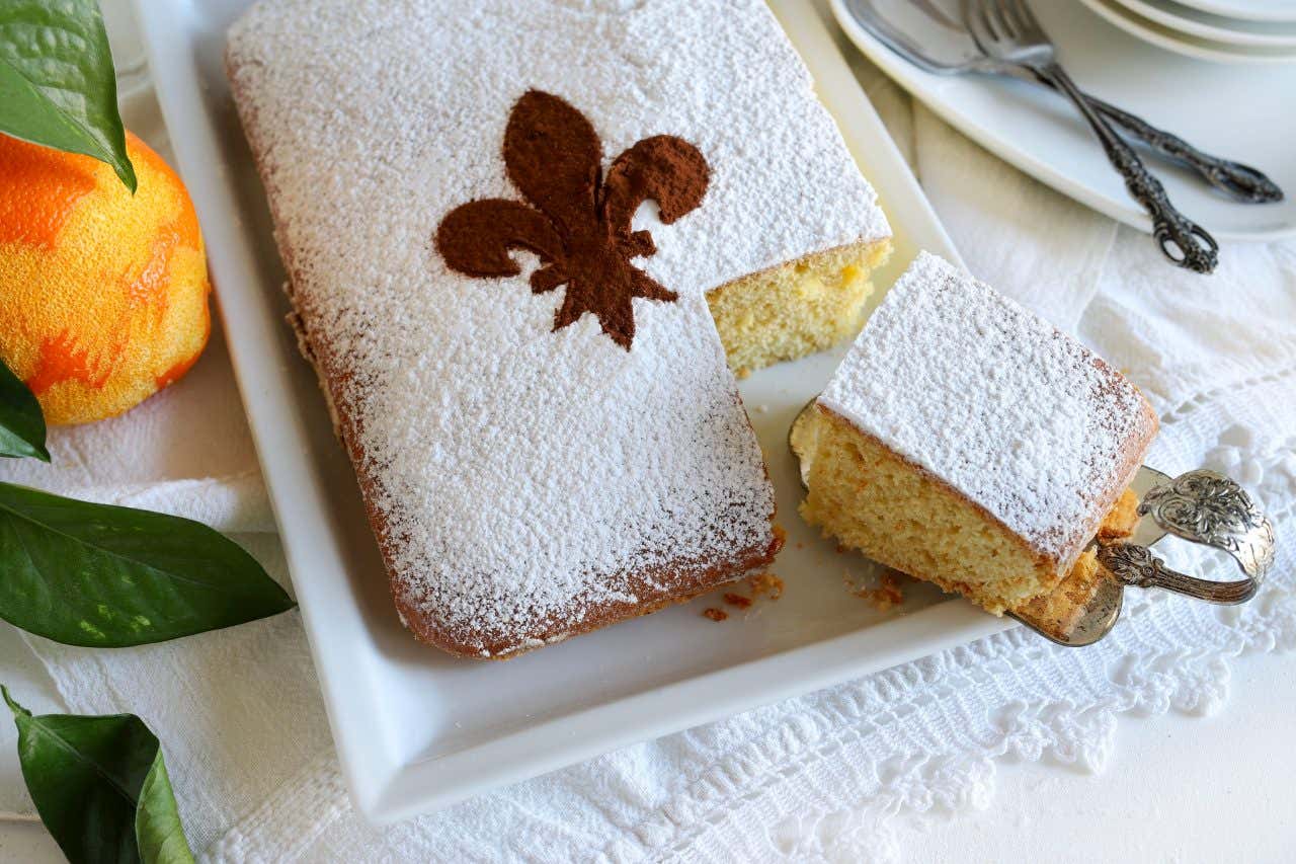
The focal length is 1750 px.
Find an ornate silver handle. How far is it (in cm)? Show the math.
Position in the image: (1143, 184)
Endpoints: (1047, 65), (1211, 270)
Size in pixels = √((1211 - 1047)² + (270 - 65)²) = 263 px
Actual size ≈ 9.8 cm
Distance = focal length · actual size / size in pixels = 1750 · 9.8 / 263 = 65.2 cm
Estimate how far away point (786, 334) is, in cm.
62.6
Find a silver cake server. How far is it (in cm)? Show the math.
Position in the image: (1134, 555)
Endpoints: (804, 485), (1271, 555)
Size in pixels = √((1271 - 804)² + (555 - 485)²) = 472 px
Actual size ≈ 14.9 cm
Distance = focal length · actual size / size in pixels = 1750 · 14.9 / 472 = 55.2 cm
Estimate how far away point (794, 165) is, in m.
0.608
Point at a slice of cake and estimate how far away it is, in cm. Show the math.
Position in the image: (971, 443)
Endpoints: (836, 373), (1109, 509)
Size in pixels = √((1109 - 836)² + (509 - 373)²) = 305 px
Actual size ≈ 9.6 cm
Distance = focal length · actual size / size in pixels = 1750 · 9.6 / 305 = 55.1 cm
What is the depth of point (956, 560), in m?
0.562
